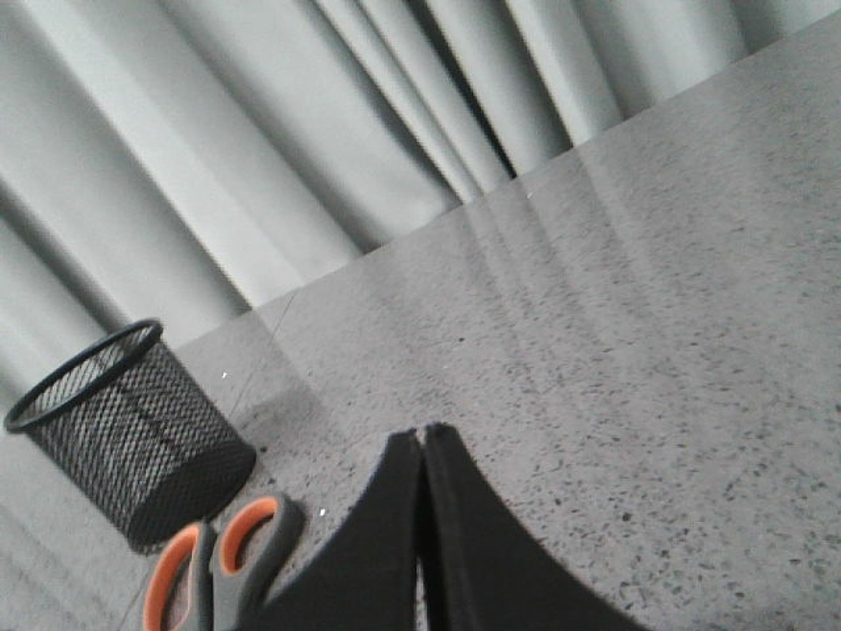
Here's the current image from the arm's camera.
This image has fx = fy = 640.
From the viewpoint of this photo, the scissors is 11 inches away.
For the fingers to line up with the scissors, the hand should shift 3 inches left.
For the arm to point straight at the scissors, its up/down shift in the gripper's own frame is 5 inches down.
